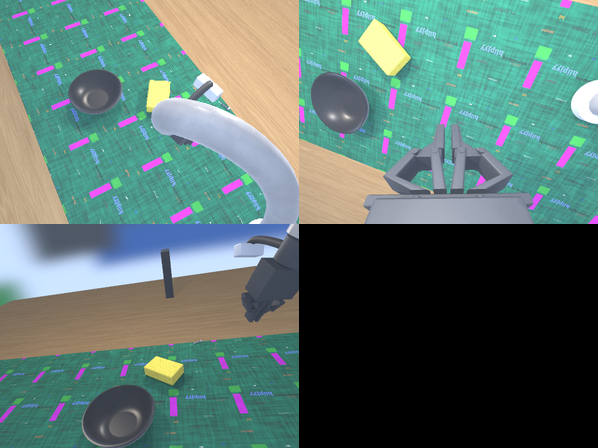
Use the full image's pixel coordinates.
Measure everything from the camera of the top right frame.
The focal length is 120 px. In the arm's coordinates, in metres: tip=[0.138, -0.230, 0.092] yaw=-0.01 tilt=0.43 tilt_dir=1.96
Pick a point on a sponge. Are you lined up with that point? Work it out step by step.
Sponge: at (384, 48)
Going straight down, the gripper lands at: (460, 101)
Offset right in the picture: about -0.168 m
Offset up in the picture: about 0.121 m
Picture right, in the arm's axes = (cos(yaw), sin(yaw)) = (cos(-0.01), sin(-0.01)) = (1.000, -0.010)
Picture up, in the arm's axes = (-sin(yaw), cos(yaw)) = (0.010, 1.000)
Move = offset right * picture right + offset up * picture up = -0.168 * (1.000, -0.010) + 0.121 * (0.010, 1.000) = (-0.167, 0.123) m
New position = tip + move = (0.138, -0.230) + (-0.167, 0.123) = (-0.029, -0.107) m
Distance to move = sqrt((-0.167)^2 + 0.123^2) = 0.207 m
Lined up (within 0.02 m)? 0.207 >= 0.02, so no
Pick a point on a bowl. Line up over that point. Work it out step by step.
Bowl: at (339, 102)
Going straight down, the gripper lands at: (460, 101)
Offset right in the picture: about -0.363 m
Offset up in the picture: about -0.011 m
Picture right, in the arm's axes = (cos(yaw), sin(yaw)) = (cos(-0.01), sin(-0.01)) = (1.000, -0.010)
Picture up, in the arm's axes = (-sin(yaw), cos(yaw)) = (0.010, 1.000)
Move = offset right * picture right + offset up * picture up = -0.363 * (1.000, -0.010) + (-0.011) * (0.010, 1.000) = (-0.363, -0.007) m
New position = tip + move = (0.138, -0.230) + (-0.363, -0.007) = (-0.225, -0.237) m
Distance to move = sqrt((-0.363)^2 + (-0.007)^2) = 0.363 m
Lined up before moving (within 0.02 m)? 0.363 >= 0.02, so no
